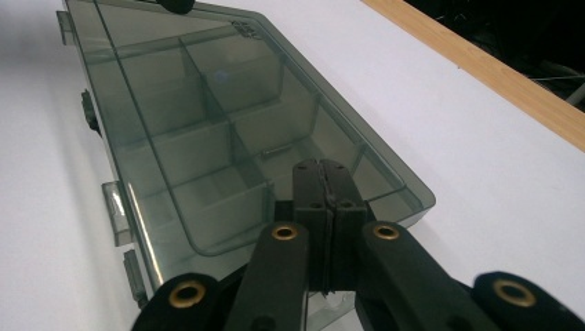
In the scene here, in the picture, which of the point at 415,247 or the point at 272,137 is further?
the point at 272,137

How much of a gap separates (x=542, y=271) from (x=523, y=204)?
0.157ft

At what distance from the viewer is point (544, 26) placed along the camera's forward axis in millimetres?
1183

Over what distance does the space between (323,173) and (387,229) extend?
0.102 ft

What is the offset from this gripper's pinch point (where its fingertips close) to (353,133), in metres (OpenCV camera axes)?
(0.029, -0.026, 0.069)

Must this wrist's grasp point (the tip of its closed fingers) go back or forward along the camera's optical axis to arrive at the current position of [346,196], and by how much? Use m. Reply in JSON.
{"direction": "back", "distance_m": 0.029}

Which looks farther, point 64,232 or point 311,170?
point 64,232

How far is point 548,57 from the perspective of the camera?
1.474 metres

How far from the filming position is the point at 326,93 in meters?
0.196

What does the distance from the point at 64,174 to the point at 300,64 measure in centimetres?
17.2

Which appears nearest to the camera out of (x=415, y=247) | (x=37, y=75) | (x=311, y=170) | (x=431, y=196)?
(x=415, y=247)

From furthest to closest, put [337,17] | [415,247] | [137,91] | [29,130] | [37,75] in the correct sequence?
[337,17]
[37,75]
[29,130]
[137,91]
[415,247]

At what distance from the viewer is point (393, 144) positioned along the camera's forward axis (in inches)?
9.27

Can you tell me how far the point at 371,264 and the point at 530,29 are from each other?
163.7cm

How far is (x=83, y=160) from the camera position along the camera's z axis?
7.82 inches

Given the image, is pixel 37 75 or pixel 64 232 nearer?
pixel 64 232

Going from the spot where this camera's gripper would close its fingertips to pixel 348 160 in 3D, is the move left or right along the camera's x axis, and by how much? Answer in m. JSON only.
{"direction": "right", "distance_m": 0.025}

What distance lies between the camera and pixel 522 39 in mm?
1288

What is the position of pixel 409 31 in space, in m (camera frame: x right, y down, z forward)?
(0.151, -0.174, 0.385)

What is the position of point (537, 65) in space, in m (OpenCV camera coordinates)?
(1.229, -0.501, 1.491)

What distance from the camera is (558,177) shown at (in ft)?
0.754

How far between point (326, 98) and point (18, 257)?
0.195 m

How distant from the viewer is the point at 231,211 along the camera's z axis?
0.133m

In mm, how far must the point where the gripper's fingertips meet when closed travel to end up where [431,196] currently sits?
73

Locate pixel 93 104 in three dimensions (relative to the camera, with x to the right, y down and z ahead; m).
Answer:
(-0.118, -0.037, 0.177)

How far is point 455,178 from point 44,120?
0.995ft

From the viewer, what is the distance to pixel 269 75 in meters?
0.224
